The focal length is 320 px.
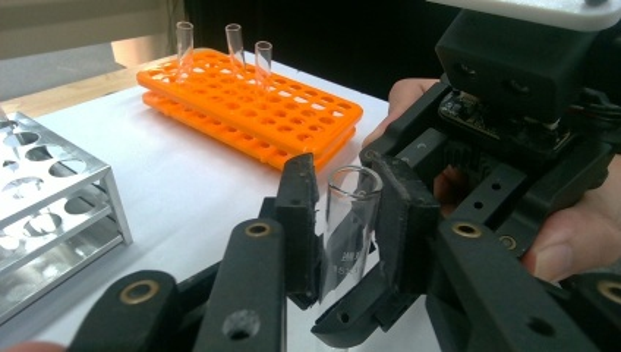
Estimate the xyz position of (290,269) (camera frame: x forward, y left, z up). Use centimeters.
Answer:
(8.0, 0.5, -2.3)

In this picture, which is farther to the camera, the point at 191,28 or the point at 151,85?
the point at 151,85

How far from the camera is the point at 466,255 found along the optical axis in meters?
0.062

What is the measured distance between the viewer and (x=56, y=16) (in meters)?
1.273

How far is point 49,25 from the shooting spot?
4.150ft

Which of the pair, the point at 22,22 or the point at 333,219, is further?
the point at 22,22

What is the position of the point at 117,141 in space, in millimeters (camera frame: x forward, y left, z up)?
(338, 206, 37)

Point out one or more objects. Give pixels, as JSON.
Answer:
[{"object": "clear test tube", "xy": [350, 220]}]

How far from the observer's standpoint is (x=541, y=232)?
10.6 centimetres

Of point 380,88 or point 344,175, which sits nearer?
point 344,175

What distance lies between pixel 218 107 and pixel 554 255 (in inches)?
11.80

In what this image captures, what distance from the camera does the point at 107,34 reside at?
1.450 metres

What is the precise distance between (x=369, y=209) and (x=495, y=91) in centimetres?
6.6

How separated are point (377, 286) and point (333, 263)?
22mm

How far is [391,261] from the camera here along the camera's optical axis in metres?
0.081

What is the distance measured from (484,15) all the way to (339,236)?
85 mm

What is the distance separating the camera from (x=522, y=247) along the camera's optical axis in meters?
0.100

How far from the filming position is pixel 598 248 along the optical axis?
0.107 metres
